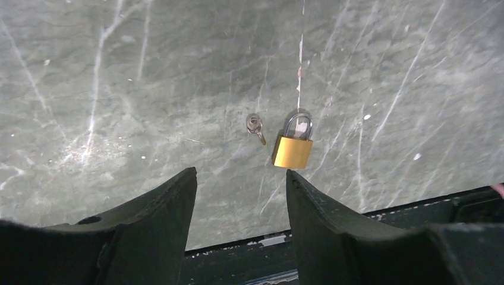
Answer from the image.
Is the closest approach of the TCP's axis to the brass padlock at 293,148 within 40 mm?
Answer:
no
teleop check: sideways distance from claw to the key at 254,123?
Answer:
right 8 mm
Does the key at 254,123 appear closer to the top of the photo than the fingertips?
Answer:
yes
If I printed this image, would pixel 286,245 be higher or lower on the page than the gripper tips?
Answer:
lower
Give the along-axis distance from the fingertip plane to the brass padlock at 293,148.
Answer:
77 mm
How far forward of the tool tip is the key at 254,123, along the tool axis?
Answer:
91 mm
